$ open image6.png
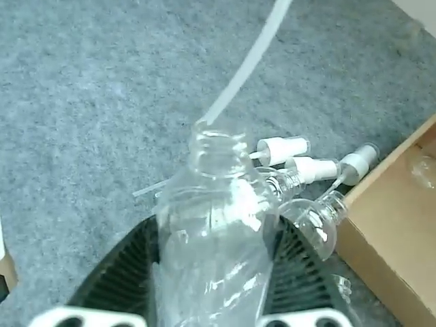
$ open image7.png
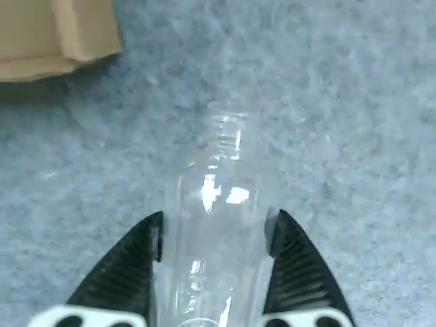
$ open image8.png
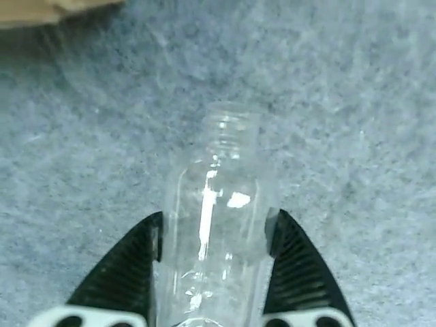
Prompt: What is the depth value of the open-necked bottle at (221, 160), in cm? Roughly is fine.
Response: 13 centimeters.

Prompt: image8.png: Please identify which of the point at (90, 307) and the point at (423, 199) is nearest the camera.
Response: The point at (90, 307).

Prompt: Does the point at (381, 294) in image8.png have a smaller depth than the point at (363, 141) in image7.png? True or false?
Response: False.

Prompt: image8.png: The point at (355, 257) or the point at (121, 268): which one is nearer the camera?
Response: The point at (121, 268).

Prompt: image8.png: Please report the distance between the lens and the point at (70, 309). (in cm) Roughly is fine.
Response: 7 centimeters.

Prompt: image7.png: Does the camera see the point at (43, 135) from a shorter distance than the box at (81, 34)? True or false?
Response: False.

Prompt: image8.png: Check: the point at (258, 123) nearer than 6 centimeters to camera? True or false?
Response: False.

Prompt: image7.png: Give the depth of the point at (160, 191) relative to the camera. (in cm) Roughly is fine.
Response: 16 centimeters.

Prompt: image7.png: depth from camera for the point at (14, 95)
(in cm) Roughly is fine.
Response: 14 centimeters.

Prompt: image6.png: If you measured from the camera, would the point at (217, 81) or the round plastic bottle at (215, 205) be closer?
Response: The round plastic bottle at (215, 205).

